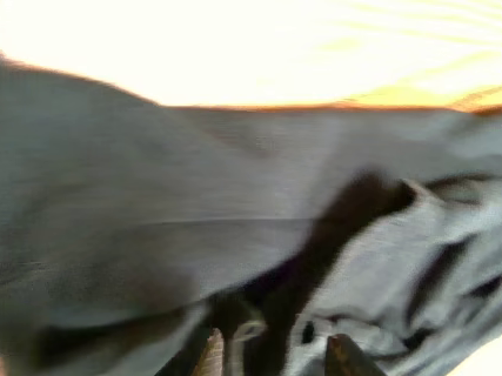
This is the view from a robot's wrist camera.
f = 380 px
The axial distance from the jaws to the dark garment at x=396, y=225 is 8.0 cm.
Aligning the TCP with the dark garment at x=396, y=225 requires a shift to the right.
